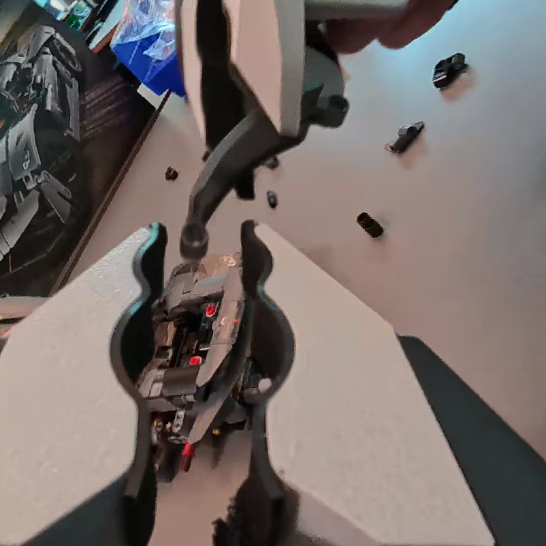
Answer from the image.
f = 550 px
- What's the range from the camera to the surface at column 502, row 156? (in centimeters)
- 27.3 centimeters.
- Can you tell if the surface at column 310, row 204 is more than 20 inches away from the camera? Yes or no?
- No.
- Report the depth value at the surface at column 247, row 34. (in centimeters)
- 15.0 centimeters.
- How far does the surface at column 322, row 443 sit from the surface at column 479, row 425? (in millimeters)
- 23 millimeters.
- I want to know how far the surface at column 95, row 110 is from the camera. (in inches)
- 27.6 inches.
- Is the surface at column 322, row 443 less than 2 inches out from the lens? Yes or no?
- No.
